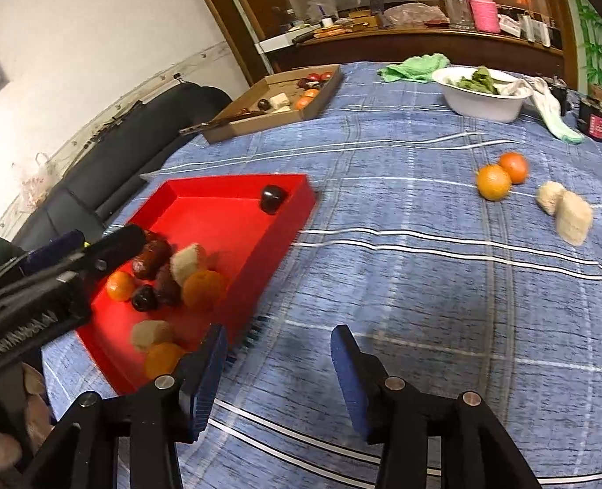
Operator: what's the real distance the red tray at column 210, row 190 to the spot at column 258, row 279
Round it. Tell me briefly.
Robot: Roughly 17 centimetres in a straight line.
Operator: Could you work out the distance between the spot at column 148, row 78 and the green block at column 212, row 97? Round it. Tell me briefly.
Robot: The camera can't see the green block from here.
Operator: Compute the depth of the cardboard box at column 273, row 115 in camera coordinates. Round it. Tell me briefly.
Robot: It's roughly 38 centimetres from the lens.
